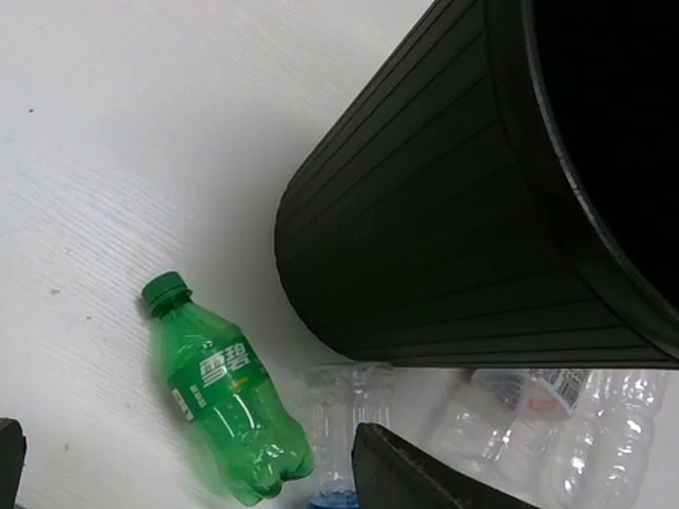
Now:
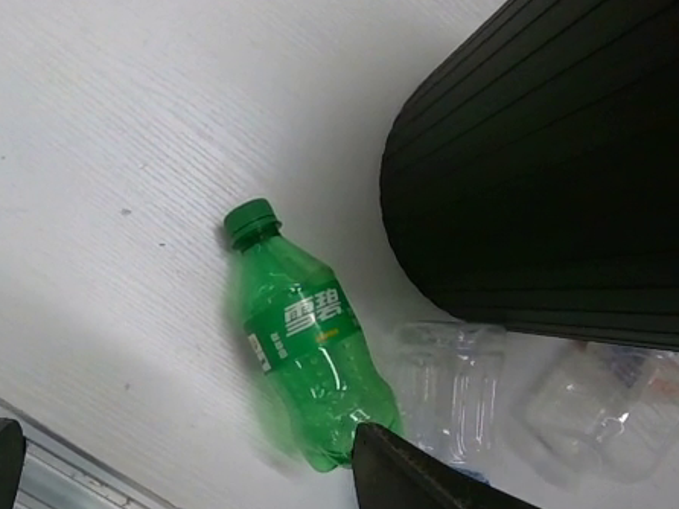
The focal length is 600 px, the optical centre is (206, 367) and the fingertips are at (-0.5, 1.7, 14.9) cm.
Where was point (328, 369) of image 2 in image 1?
[242, 412]
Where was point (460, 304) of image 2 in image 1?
[355, 346]
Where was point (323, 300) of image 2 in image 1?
[232, 354]
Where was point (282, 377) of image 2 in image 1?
[204, 424]
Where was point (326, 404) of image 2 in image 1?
[245, 444]
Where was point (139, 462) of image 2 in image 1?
out of view
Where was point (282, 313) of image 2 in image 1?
[198, 367]
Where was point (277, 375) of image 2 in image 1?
[199, 423]
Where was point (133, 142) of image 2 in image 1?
[56, 231]
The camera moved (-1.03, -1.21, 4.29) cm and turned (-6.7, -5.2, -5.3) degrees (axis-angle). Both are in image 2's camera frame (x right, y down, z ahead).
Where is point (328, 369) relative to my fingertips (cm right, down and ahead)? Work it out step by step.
In image 1: (242, 412)
Lens distortion: small
Without the rotation = (242, 412) rotated by (6.7, 5.2, 5.3) degrees = (296, 348)
Disparity in x = 296 - 328 = -32 px
Pixels from centre = 296 - 206 = 90 px
Depth = (focal length * move right - pixels from centre * move ahead) / disparity = (600 * (-1.03) - 90 * 4.29) / (-32) = (-618 - 386.1) / (-32) = -1004.1 / (-32) = 31.4 cm
Right of the camera = (x - centre x) * depth / focal length = (328 - 206) * 31.4 / 600 = 6.4 cm
Down from the camera = (y - centre y) * depth / focal length = (369 - 367) * 31.4 / 600 = 0.1 cm
Offset = (right, down, depth) - fingertips = (6.4, 0.1, 31.4) - (-0.5, 1.7, 14.9) = (6.9, -1.6, 16.5) cm
Between the fingers? no
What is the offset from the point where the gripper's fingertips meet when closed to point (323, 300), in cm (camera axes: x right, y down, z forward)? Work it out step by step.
In image 1: (232, 354)
Lens distortion: small
Without the rotation = (232, 354) rotated by (6.7, 5.2, 5.3) degrees = (292, 288)
Disparity in x = 292 - 323 = -31 px
Pixels from centre = 292 - 206 = 86 px
Depth = (focal length * move right - pixels from centre * move ahead) / disparity = (600 * (-1.03) - 86 * 4.29) / (-31) = (-618 - 368.94) / (-31) = -986.94 / (-31) = 31.8 cm
Right of the camera = (x - centre x) * depth / focal length = (323 - 206) * 31.8 / 600 = 6.2 cm
Down from the camera = (y - centre y) * depth / focal length = (300 - 367) * 31.8 / 600 = -3.6 cm
Offset = (right, down, depth) - fingertips = (6.2, -3.6, 31.8) - (-0.5, 1.7, 14.9) = (6.7, -5.3, 16.9) cm
Between the fingers? no
